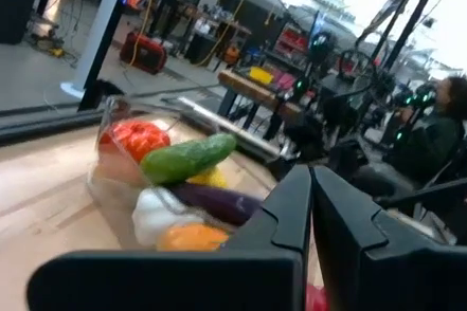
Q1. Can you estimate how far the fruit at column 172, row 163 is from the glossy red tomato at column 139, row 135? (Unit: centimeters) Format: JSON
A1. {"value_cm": 6.4}

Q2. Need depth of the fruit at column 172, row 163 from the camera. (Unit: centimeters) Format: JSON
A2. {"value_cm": 36.3}

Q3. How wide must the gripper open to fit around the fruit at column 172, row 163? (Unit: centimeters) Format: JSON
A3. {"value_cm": 4.0}

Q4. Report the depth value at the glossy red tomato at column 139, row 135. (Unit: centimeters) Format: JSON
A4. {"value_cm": 39.5}

